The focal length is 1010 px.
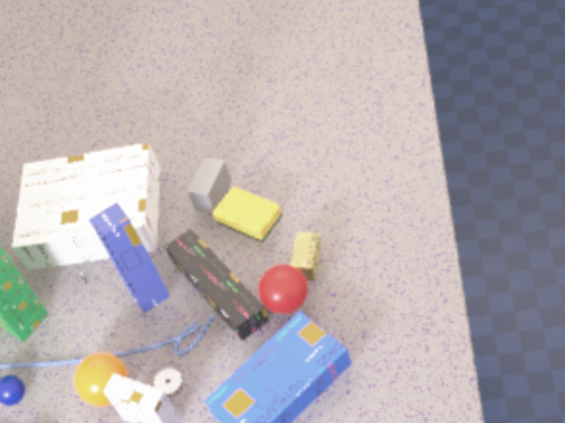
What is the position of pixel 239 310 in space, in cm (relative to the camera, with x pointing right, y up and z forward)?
(-6.0, -13.6, 137.8)

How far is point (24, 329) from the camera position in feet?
4.772

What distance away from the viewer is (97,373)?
4.359 feet

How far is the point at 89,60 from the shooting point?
5.963 feet

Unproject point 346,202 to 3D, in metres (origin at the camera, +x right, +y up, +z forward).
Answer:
(0.095, 0.013, 1.505)

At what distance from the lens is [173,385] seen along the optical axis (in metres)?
1.358

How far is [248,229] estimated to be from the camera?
1482mm

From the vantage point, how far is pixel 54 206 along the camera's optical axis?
1.532m

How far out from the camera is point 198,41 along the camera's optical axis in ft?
5.871

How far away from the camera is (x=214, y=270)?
1429 millimetres

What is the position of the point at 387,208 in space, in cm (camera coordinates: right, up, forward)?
(15.3, 0.4, 148.4)

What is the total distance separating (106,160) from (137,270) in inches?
9.96

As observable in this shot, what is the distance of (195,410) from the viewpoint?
4.402 feet

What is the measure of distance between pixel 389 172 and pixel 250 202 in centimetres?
21.3
